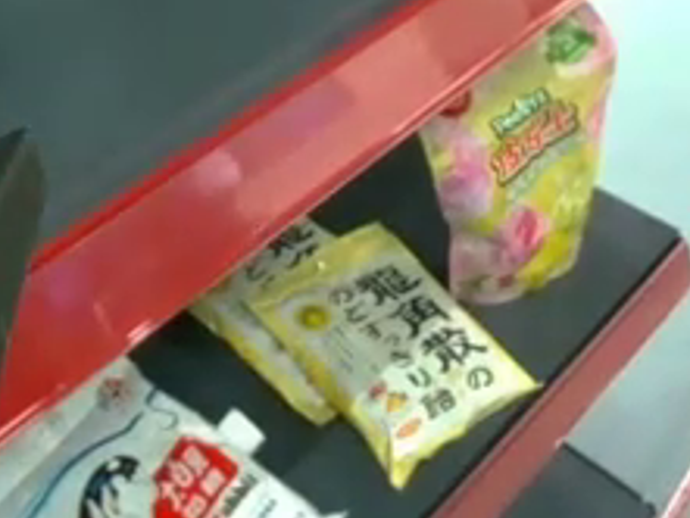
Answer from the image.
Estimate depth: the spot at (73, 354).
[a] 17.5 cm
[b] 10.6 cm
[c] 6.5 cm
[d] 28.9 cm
[d] 28.9 cm
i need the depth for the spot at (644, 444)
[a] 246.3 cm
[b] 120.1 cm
[b] 120.1 cm
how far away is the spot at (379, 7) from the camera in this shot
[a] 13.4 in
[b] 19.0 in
[a] 13.4 in
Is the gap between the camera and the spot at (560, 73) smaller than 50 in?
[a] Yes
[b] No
[a] Yes
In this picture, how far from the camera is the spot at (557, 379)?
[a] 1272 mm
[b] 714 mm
[b] 714 mm
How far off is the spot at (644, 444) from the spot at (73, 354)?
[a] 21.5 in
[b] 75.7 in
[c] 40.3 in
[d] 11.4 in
[c] 40.3 in
